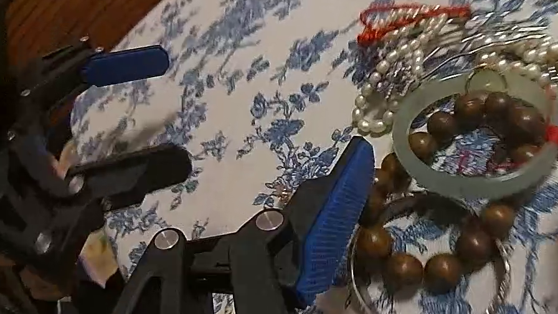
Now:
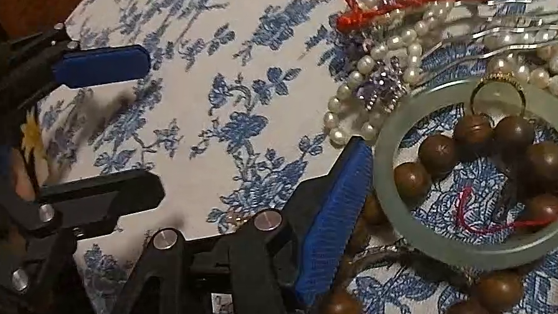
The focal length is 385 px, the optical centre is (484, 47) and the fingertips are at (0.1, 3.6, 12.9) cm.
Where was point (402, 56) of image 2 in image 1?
[409, 57]
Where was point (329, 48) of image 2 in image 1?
[350, 65]
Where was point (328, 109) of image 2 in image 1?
[355, 106]
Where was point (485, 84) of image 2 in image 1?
[475, 74]
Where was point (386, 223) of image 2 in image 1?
[405, 176]
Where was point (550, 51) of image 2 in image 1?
[523, 47]
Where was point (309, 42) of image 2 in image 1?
[334, 62]
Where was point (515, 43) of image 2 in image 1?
[495, 42]
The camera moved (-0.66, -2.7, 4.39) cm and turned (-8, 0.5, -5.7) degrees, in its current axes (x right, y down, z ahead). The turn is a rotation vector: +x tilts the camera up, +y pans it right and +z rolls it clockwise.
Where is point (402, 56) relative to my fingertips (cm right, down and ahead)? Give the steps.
Match in image 1: (409, 57)
Lens distortion: small
Without the rotation = (409, 57) rotated by (8, -0.5, 5.7) degrees = (407, -5)
Disparity in y = -5 − 56 = -61 px
Pixels from centre = -5 − 47 = -52 px
Depth = (focal length × move down − pixels from centre × move ahead) / disparity = (385 × (-2.7) − (-52) × 4.39) / (-61) = (-1039.5 − (-228.28)) / (-61) = -811.22 / (-61) = 13.3 cm
Right of the camera = (x − centre x) × depth / focal length = (402 − 484) × 13.3 / 385 = -2.8 cm
Down from the camera = (y − centre y) × depth / focal length = (56 − 47) × 13.3 / 385 = 0.3 cm
From the fingertips = (right, down, depth) − fingertips = (-2.8, 0.3, 13.3) − (0.1, 3.6, 12.9) = (-2.9, -3.3, 0.4) cm
Between the fingers? no
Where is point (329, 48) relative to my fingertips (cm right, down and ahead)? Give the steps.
Match in image 1: (350, 65)
Lens distortion: small
Without the rotation = (350, 65) rotated by (8, -0.5, 5.7) degrees = (347, -3)
Disparity in y = -3 − 48 = -51 px
Pixels from centre = -3 − 47 = -50 px
Depth = (focal length × move down − pixels from centre × move ahead) / disparity = (385 × (-2.7) − (-50) × 4.39) / (-51) = (-1039.5 − (-219.5)) / (-51) = -820 / (-51) = 16.1 cm
Right of the camera ≈ -6.9 cm
Down from the camera ≈ 0.0 cm
From the fingertips = (right, down, depth) − fingertips = (-6.9, 0.0, 16.1) − (0.1, 3.6, 12.9) = (-7.0, -3.6, 3.2) cm
Between the fingers? no
